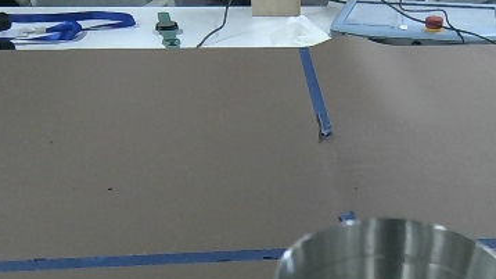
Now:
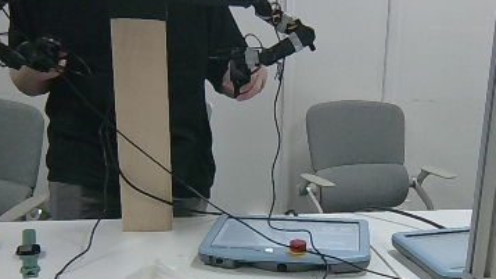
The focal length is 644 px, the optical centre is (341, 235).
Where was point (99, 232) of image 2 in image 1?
[230, 15]
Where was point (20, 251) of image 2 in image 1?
[159, 27]
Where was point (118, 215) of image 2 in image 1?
[246, 2]
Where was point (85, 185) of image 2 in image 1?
out of view
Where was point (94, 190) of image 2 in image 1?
out of view
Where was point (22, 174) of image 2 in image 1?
out of view
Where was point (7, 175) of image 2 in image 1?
out of view
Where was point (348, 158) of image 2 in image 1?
out of view
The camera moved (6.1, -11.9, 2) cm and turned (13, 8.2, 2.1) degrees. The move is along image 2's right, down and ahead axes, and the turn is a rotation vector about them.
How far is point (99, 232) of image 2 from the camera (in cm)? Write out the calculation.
Match in image 1: (230, 15)
Lens distortion: small
Corrected for the turn = (230, 15) rotated by (-13, -8.2, -2.1) degrees = (134, 170)
Shift in y = 170 - 232 = -62 px
Pixels from centre = 170 - 235 = -65 px
Depth = (focal length × move down - pixels from centre × move ahead) / shift = (644 × (-11.9) - (-65) × 2) / (-62) = (-7663.6 - (-130)) / (-62) = -7533.6 / (-62) = 121.5 cm
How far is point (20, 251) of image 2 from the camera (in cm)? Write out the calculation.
Match in image 1: (159, 27)
Lens distortion: small
Corrected for the turn = (159, 27) rotated by (-13, -8.2, -2.1) degrees = (60, 182)
Shift in y = 182 - 251 = -69 px
Pixels from centre = 182 - 235 = -53 px
Depth = (focal length × move down - pixels from centre × move ahead) / shift = (644 × (-11.9) - (-53) × 2) / (-69) = (-7663.6 - (-106)) / (-69) = -7557.6 / (-69) = 109.5 cm
